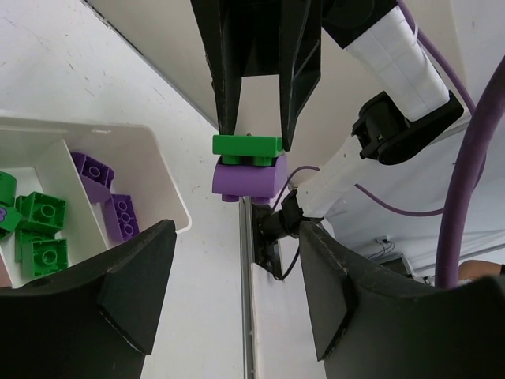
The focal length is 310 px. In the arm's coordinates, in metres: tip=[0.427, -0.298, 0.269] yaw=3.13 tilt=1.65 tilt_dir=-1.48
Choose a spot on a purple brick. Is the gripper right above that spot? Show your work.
Purple brick: at (248, 178)
Where the gripper would land: (1, 346)
Error right in the image ≈ -0.010 m (as if seen from straight overhead; perspective puts the point's pixel right of the landing spot)
Error up in the image ≈ 0.016 m
Image right, in the arm's axes = (cos(yaw), sin(yaw)) = (cos(3.13), sin(3.13)) = (-1.000, 0.012)
Image up, in the arm's axes = (-sin(yaw), cos(yaw)) = (-0.012, -1.000)
Move = error right × image right + error up × image up = -0.010 × (-1.000, 0.012) + 0.016 × (-0.012, -1.000) = (0.010, -0.016) m
Target = tip + move = (0.427, -0.298) + (0.010, -0.016) = (0.437, -0.314) m
Length of the move = √(0.010² + (-0.016)²) = 0.019 m
Lined up (within 0.02 m)? 0.019 < 0.02, so yes
